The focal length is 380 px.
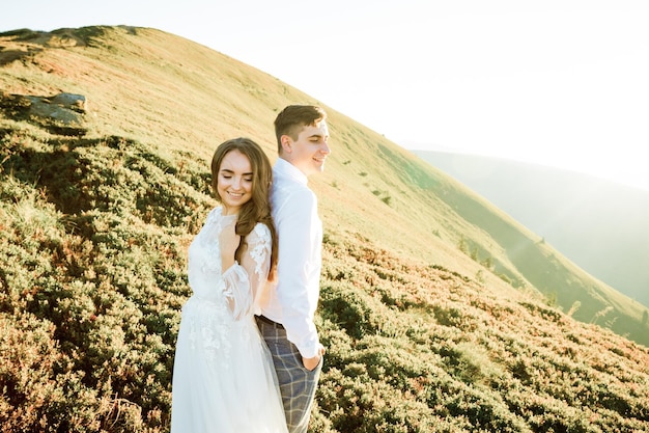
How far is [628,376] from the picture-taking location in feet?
30.6

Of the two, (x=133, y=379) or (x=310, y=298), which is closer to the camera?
(x=310, y=298)

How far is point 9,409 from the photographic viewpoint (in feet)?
13.7

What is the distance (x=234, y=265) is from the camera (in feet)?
10.3

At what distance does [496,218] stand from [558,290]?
17.0 meters

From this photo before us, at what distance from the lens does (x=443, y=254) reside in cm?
3070

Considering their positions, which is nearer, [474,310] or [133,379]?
[133,379]

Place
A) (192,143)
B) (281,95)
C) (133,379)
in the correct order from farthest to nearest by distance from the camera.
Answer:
(281,95)
(192,143)
(133,379)

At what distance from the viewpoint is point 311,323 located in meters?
3.09

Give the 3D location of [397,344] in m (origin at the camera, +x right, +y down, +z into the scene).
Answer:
(1.57, 2.74, 8.09)

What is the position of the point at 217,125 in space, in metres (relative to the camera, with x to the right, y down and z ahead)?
(-8.94, -7.60, 31.39)

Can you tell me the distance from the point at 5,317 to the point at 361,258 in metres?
10.4

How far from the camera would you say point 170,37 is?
63094mm

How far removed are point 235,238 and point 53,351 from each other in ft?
12.7

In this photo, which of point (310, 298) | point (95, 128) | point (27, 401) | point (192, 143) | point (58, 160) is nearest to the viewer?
point (310, 298)

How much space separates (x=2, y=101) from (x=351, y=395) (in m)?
17.0

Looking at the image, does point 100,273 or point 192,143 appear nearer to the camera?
point 100,273

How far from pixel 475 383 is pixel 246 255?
6.31 m

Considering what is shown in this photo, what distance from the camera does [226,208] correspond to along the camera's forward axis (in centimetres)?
350

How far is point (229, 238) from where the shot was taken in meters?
3.18

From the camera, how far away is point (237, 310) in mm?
3221

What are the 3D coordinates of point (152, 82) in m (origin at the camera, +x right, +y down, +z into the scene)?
(-16.50, -12.86, 36.22)

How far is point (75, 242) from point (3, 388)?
151 inches
